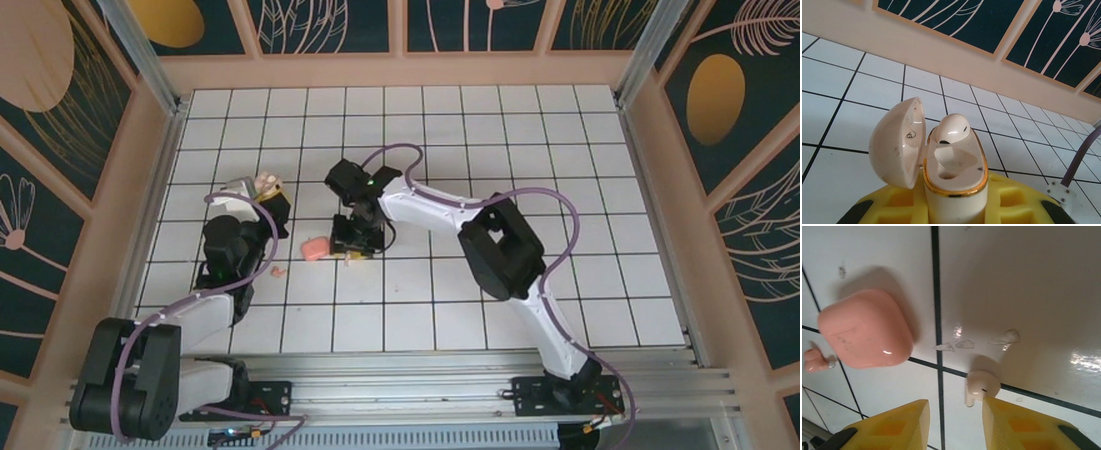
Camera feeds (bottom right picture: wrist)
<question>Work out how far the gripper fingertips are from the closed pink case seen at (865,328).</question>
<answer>about 0.061m</answer>
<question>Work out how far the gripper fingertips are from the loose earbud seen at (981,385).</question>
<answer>about 0.018m</answer>
